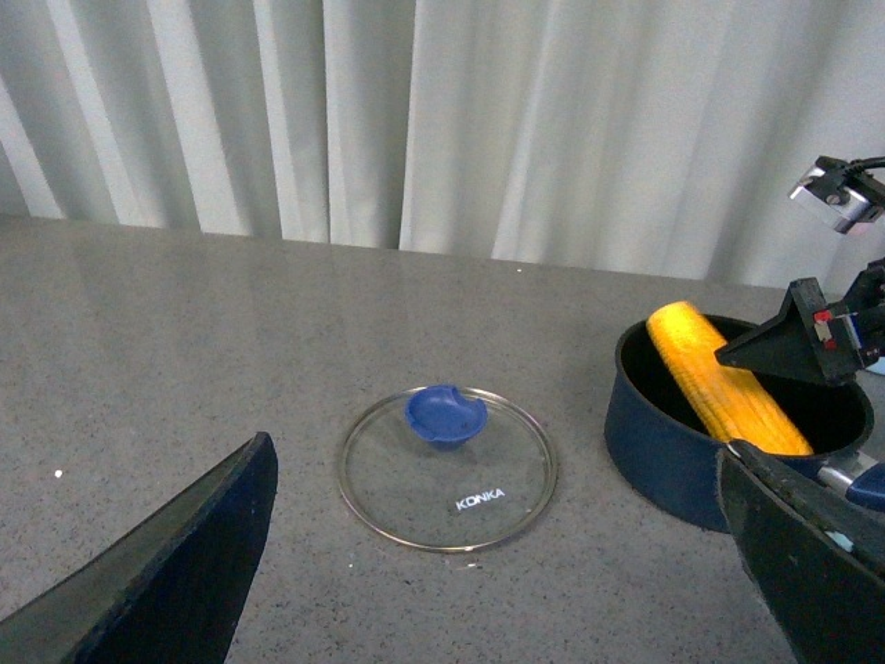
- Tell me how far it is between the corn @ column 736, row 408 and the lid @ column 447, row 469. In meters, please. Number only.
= 0.206
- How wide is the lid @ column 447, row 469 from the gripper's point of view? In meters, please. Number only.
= 0.114
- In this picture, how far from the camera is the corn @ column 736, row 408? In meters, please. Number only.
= 0.363
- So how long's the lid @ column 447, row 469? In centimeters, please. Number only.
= 16.5
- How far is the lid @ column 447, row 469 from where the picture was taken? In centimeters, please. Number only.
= 42.2
